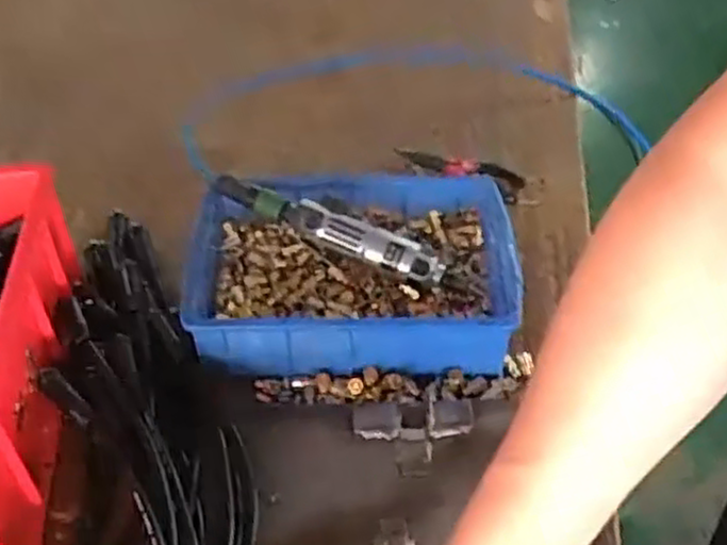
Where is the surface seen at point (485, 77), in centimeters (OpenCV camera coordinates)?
(15.4, -24.5, 101.2)

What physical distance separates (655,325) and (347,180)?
44.8 centimetres

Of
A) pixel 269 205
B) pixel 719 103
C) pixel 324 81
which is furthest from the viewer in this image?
pixel 324 81

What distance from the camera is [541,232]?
899 millimetres

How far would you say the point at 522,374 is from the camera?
0.728 metres

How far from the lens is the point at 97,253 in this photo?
81.2 centimetres

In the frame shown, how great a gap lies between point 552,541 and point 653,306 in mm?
122

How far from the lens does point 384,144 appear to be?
1.047 m

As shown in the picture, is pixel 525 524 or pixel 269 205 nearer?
pixel 525 524

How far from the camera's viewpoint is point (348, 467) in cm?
65.5

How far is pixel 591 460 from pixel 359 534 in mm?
279

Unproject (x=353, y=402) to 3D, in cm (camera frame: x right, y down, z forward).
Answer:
(-0.8, 11.4, 70.6)

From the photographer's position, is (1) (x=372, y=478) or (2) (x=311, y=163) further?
(2) (x=311, y=163)

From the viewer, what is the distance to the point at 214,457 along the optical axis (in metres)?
0.792

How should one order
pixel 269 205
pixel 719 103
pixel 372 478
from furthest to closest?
pixel 269 205 → pixel 372 478 → pixel 719 103

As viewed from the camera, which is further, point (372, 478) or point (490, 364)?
point (490, 364)

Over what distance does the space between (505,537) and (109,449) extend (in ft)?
1.197

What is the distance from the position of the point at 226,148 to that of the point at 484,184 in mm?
363

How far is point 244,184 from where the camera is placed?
80.0 centimetres

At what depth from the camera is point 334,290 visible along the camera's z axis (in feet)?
2.523

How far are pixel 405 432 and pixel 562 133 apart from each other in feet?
1.878

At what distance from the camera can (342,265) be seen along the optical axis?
2.539 ft

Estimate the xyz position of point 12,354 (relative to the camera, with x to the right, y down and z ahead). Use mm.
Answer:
(-275, 64, 624)
